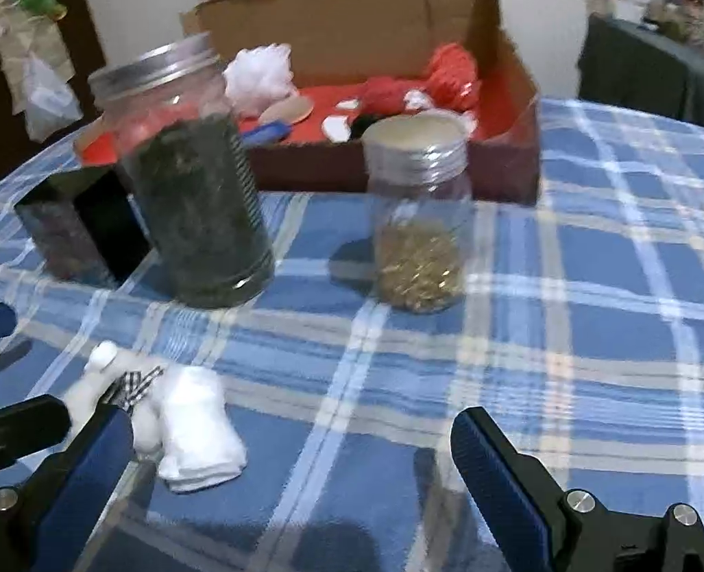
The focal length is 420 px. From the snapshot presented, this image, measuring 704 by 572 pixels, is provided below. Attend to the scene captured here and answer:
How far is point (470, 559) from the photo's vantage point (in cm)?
10.8

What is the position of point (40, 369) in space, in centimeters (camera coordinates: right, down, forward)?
(-16.9, 4.6, 18.3)

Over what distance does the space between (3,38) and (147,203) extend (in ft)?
4.923

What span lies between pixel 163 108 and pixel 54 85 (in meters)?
1.449

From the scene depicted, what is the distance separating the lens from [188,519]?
0.408ft

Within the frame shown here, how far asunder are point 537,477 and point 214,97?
169 millimetres

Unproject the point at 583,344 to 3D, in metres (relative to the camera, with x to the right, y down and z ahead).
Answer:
(0.101, 0.024, 0.163)

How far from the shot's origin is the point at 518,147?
0.216 metres

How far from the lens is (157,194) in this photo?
0.534 feet

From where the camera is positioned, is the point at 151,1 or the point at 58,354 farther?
the point at 151,1

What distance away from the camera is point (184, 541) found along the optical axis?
11.8cm

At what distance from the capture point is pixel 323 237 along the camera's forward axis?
24.1cm

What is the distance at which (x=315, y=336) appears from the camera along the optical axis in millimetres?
184

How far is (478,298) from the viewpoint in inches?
7.55

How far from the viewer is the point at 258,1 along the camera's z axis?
41.0 centimetres

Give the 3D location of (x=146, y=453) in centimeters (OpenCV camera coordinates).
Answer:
(-8.0, 6.7, 14.4)

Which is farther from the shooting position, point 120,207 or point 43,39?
point 43,39

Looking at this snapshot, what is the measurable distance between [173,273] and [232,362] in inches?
2.24

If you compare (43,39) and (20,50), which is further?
(43,39)

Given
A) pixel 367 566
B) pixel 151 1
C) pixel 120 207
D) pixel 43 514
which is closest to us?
pixel 43 514

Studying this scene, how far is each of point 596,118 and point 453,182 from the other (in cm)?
31.6

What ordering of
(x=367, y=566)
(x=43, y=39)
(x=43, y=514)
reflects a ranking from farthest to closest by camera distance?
(x=43, y=39) → (x=367, y=566) → (x=43, y=514)

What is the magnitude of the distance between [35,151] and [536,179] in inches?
63.24
